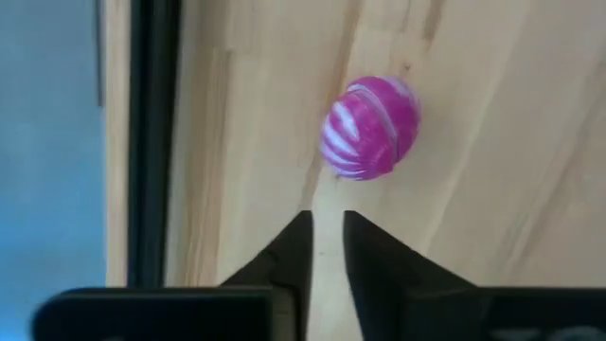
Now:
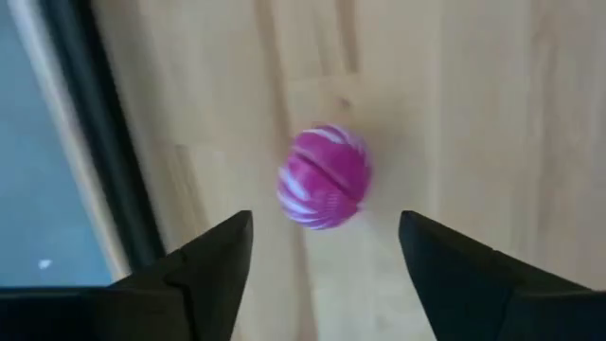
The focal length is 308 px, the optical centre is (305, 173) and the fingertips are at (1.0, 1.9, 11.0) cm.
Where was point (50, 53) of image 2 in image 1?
out of view
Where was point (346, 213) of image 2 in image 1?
[382, 169]
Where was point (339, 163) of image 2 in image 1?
[397, 116]
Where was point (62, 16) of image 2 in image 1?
out of view
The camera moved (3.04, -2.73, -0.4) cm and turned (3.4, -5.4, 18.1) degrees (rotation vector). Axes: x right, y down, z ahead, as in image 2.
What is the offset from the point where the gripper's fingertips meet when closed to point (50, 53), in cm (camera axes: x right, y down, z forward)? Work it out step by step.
Same point in image 1: out of view, so can't triangulate
Depth by eye ≈ 16.0 cm
Right of the camera ≈ -13.4 cm
Down from the camera ≈ -6.3 cm
From the fingertips = (right, down, depth) − fingertips = (-13.4, -6.3, 16.0) − (1.0, 1.9, 11.0) = (-14.4, -8.2, 5.0) cm
Would the fingertips close on that exact spot? no
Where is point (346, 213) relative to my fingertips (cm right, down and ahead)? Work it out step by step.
Same point in image 1: (382, 169)
Lens distortion: small
Without the rotation = (382, 169) rotated by (-3.4, 5.4, -18.1) degrees = (411, 158)
Parallax in x = 411 − 346 = 65 px
Pixels from centre = 411 − 305 = 106 px
Depth = (focal length × move right − pixels from centre × move ahead) ÷ parallax = (308 × 3.04 − 106 × (-0.4)) ÷ 65 = (936.32 − (-42.4)) ÷ 65 = 978.72 ÷ 65 = 15.1 cm
Right of the camera = (x − centre x) × depth ÷ focal length = (346 − 305) × 15.1 ÷ 308 = 2.0 cm
Down from the camera = (y − centre y) × depth ÷ focal length = (213 − 173) × 15.1 ÷ 308 = 2.0 cm
From the fingertips = (right, down, depth) − fingertips = (2.0, 2.0, 15.1) − (1.0, 1.9, 11.0) = (1.0, 0.1, 4.1) cm
Would the fingertips close on that exact spot? no
